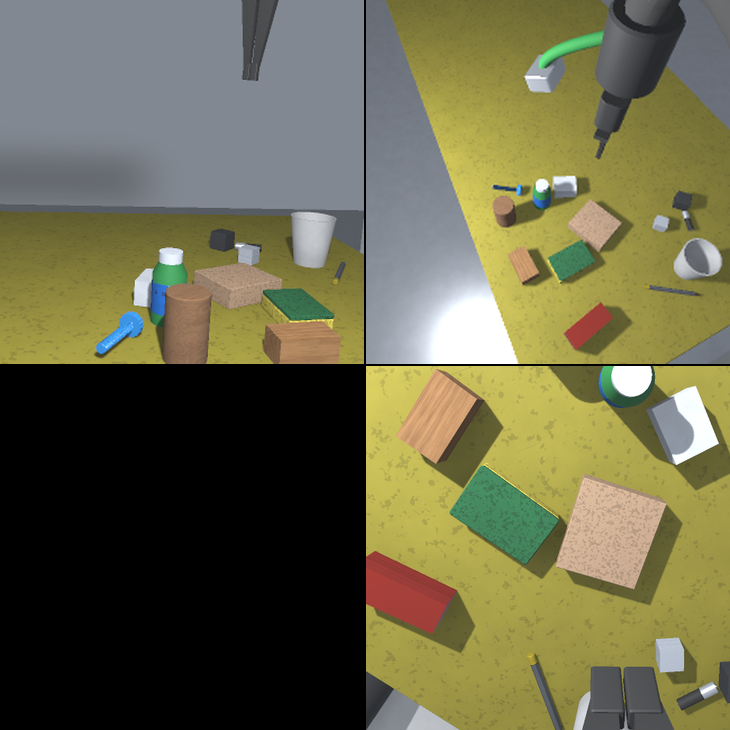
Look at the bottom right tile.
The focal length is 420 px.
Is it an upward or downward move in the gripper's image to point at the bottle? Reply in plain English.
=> It has to go up to point at the bottle.
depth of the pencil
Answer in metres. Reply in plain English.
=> The camera is 0.500 m from the pencil.
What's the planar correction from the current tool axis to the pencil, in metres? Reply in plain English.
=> The offset is 0.069 m left and 0.244 m down.
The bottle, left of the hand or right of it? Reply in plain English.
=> Right for the bottle.
